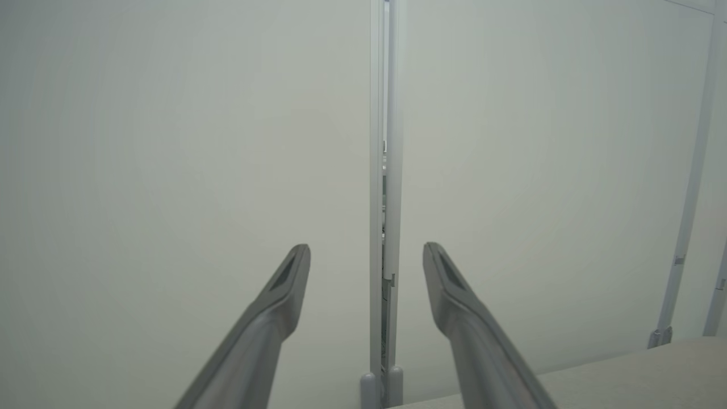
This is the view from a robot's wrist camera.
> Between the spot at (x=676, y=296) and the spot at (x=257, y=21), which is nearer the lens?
The spot at (x=257, y=21).
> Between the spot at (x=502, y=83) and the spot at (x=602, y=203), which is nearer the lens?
The spot at (x=502, y=83).
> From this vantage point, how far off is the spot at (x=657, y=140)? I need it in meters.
Roughly 0.710 meters.
